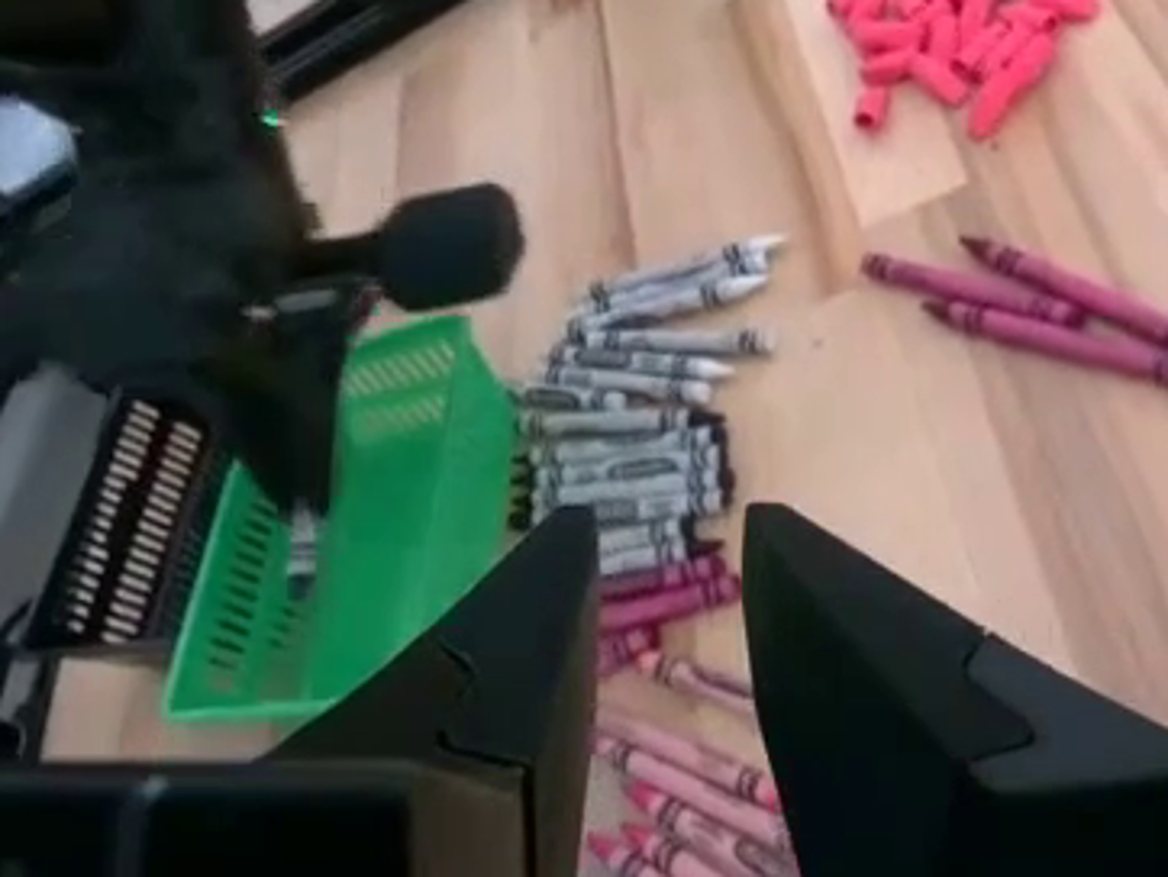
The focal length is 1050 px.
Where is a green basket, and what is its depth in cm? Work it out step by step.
Pixel: (282, 643)
Edge pixels: (165, 704), (502, 384)
Apparent size = √((502 − 165)² + (704 − 384)²) = 465 px
Actual size ≈ 16.8 cm
Distance = focal length × actual size / apparent size = 1050 × 16.8 / 465 = 37.9 cm
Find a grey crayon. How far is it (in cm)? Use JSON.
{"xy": [663, 388], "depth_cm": 39.7}
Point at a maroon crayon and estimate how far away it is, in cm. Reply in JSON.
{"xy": [1008, 259], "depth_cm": 35.0}
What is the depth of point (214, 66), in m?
0.301
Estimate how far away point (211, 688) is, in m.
0.387
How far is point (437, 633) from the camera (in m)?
0.075
